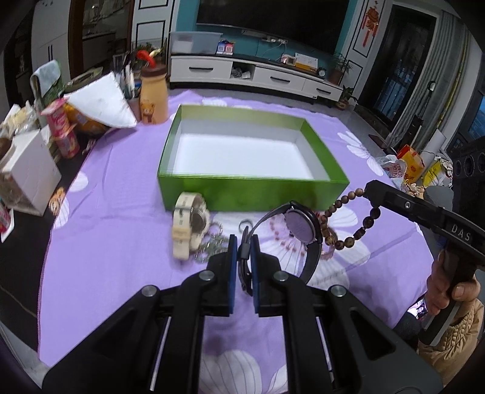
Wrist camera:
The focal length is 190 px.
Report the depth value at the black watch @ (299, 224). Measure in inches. 5.1 in.
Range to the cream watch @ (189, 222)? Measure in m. 0.190 m.
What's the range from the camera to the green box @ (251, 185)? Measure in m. 0.232 m.
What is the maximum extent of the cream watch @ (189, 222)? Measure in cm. 7.5 cm.
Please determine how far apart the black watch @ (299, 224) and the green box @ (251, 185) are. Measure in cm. 11.0 cm.
